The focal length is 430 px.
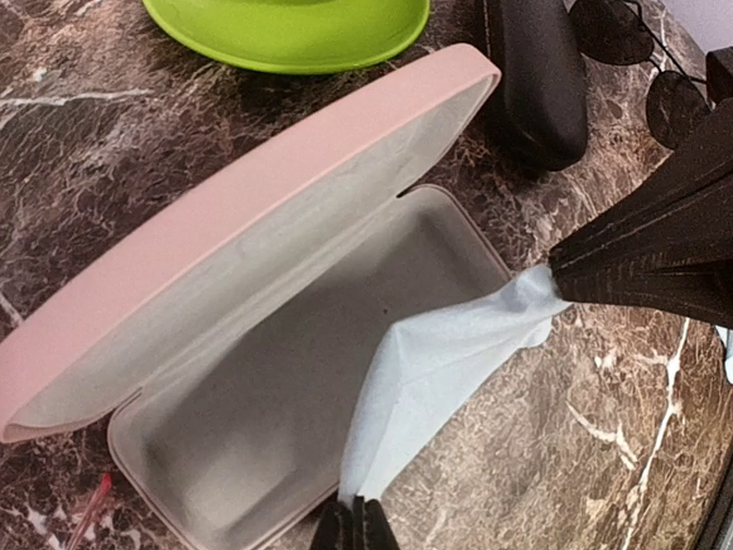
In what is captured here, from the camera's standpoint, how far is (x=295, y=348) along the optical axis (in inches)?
6.21

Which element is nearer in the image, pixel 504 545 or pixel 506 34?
pixel 504 545

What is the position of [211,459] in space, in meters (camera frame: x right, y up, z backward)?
(-0.056, -0.067, -0.140)

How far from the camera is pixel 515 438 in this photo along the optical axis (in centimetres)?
17.9

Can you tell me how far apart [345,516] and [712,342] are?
0.992 ft

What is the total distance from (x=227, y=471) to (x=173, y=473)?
0.067ft

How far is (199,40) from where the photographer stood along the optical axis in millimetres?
159

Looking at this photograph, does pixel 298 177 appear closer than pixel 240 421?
Yes

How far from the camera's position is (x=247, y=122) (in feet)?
0.569

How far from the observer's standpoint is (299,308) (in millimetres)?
162

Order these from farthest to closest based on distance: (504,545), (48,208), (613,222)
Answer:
(504,545), (48,208), (613,222)

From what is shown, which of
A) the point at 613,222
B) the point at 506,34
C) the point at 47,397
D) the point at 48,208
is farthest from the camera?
the point at 506,34

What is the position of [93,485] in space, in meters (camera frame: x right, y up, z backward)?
(-0.100, -0.078, -0.125)

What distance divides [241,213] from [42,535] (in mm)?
153

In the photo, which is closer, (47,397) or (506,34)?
(47,397)

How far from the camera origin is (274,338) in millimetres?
157

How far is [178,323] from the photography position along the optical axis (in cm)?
11.4

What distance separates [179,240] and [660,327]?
0.267 metres

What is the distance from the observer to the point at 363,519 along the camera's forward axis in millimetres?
82

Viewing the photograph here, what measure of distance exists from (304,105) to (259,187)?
0.116m

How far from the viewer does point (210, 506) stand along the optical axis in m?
0.132

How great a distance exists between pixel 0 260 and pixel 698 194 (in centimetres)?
23.9

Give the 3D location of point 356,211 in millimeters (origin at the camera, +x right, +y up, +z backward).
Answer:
(-4, 23, -154)
